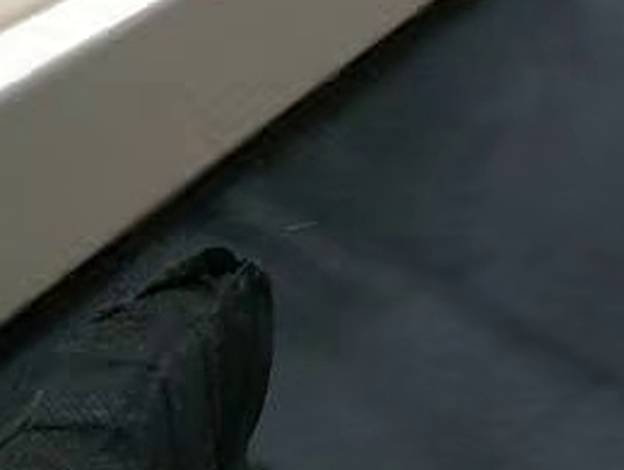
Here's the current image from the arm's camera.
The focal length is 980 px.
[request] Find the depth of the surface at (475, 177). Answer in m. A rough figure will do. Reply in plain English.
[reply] The distance from the camera to the surface at (475, 177) is 0.17 m.
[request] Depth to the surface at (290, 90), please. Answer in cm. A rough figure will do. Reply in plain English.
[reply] Looking through the camera, the surface at (290, 90) is about 17 cm away.
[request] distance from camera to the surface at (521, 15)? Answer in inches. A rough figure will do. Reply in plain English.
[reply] Seen from the camera, the surface at (521, 15) lies at a depth of 8 in.
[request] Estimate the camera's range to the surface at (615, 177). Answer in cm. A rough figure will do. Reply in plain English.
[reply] The distance from the camera to the surface at (615, 177) is 17 cm.
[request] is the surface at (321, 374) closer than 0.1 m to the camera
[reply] no
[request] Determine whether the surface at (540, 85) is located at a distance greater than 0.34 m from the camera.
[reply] no
